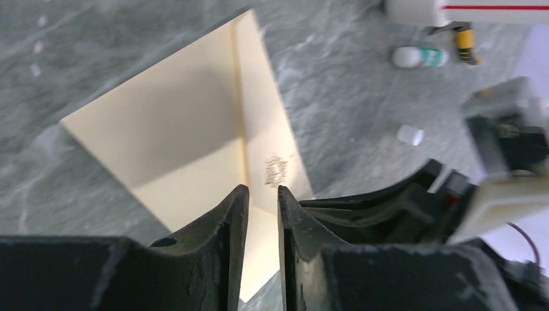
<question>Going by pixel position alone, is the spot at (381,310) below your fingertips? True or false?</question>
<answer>true</answer>
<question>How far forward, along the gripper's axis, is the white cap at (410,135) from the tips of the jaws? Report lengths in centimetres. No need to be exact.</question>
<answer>14</answer>
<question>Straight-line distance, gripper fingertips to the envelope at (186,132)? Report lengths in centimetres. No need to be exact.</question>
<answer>6</answer>
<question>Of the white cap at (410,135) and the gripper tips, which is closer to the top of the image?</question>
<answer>the white cap at (410,135)</answer>
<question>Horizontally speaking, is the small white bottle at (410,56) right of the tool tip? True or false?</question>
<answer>true</answer>
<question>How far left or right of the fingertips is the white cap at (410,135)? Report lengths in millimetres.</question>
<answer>162 to the right</answer>
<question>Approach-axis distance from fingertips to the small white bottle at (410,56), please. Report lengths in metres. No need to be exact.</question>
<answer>0.15</answer>
